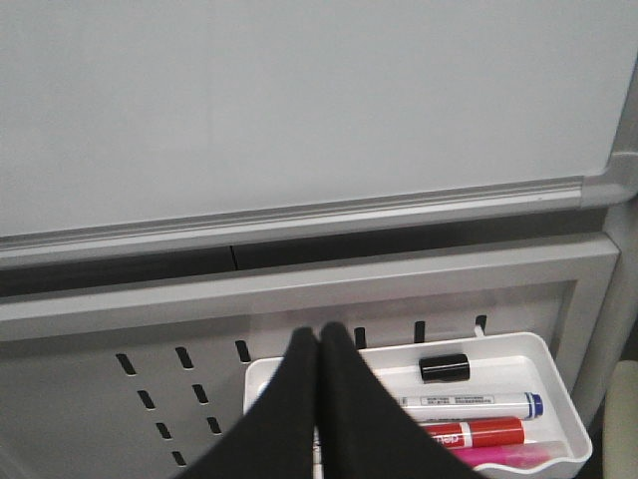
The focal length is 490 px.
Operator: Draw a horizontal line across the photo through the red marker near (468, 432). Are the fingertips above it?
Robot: Yes.
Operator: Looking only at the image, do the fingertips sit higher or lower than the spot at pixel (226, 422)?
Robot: Higher.
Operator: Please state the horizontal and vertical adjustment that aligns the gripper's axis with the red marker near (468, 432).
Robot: Right 8.6cm; down 14.2cm.
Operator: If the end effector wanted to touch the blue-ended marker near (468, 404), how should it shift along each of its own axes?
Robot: Right 9.1cm; down 13.7cm; forward 14.6cm.
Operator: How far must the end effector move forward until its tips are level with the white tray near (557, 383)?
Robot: 15.1cm.
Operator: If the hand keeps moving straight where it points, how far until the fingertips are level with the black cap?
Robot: 17.0cm.
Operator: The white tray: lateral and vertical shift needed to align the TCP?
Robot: Right 14.7cm; down 12.6cm.
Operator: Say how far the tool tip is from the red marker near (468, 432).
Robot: 21.0cm.
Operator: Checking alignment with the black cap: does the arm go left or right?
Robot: Right.
